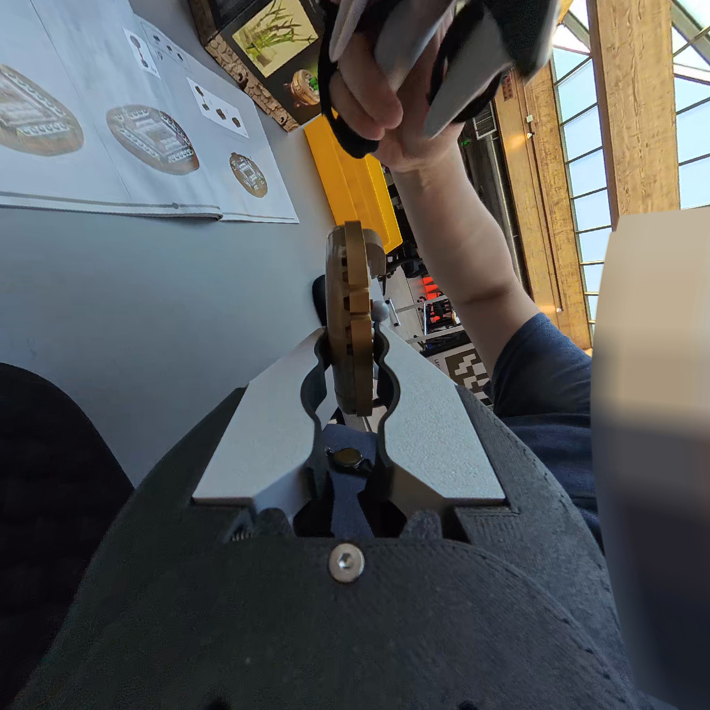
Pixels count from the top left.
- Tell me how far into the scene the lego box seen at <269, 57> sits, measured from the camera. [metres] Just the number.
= 0.381
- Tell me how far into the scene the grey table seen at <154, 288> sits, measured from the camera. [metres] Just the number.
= 0.222
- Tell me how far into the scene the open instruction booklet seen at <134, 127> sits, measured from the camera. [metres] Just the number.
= 0.228
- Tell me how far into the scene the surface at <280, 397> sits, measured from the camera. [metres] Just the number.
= 0.091
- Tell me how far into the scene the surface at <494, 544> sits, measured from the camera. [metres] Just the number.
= 0.056
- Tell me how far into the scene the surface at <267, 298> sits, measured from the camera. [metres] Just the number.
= 0.350
